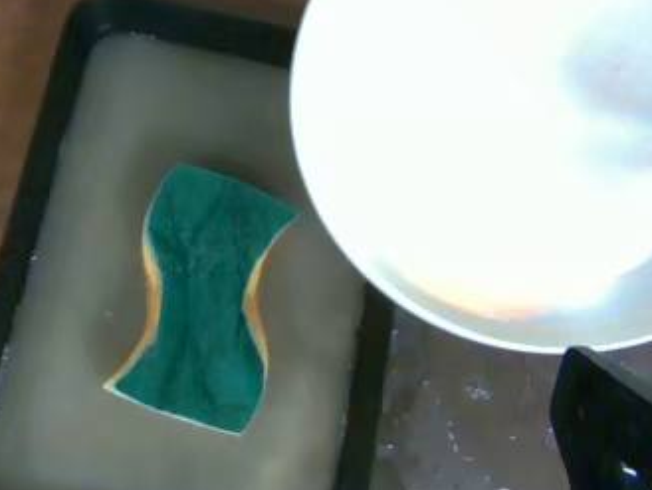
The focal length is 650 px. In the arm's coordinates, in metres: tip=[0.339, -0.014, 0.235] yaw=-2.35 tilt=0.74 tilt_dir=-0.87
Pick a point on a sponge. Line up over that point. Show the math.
Sponge: pixel (193, 369)
Spot straight below the gripper: (202, 358)
Offset right in the picture ≈ -0.004 m
Offset up in the picture ≈ -0.006 m
Picture right, in the arm's axes = (cos(yaw), sin(yaw)) = (cos(-2.35), sin(-2.35)) = (-0.703, -0.711)
Picture up, in the arm's axes = (-sin(yaw), cos(yaw)) = (0.711, -0.703)
Move = offset right × picture right + offset up × picture up = -0.004 × (-0.703, -0.711) + (-0.006) × (0.711, -0.703) = (-0.001, 0.007) m
Goal = tip + move = (0.339, -0.014) + (-0.001, 0.007) = (0.338, -0.007) m
Distance to move = √((-0.001)² + 0.007²) = 0.007 m
Lined up before the move (within 0.02 m)? 0.007 < 0.02, so yes
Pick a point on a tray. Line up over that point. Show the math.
Tray: pixel (113, 12)
Spot straight below the gripper: (202, 358)
Offset right in the picture ≈ -0.053 m
Offset up in the picture ≈ 0.180 m
Picture right, in the arm's axes = (cos(yaw), sin(yaw)) = (cos(-2.35), sin(-2.35)) = (-0.703, -0.711)
Picture up, in the arm's axes = (-sin(yaw), cos(yaw)) = (0.711, -0.703)
Move = offset right × picture right + offset up × picture up = -0.053 × (-0.703, -0.711) + 0.180 × (0.711, -0.703) = (0.165, -0.089) m
Goal = tip + move = (0.339, -0.014) + (0.165, -0.089) = (0.504, -0.103) m
Distance to move = √(0.165² + (-0.089)²) = 0.187 m
Lined up before the move (within 0.02 m)? 0.187 ≥ 0.02, so no
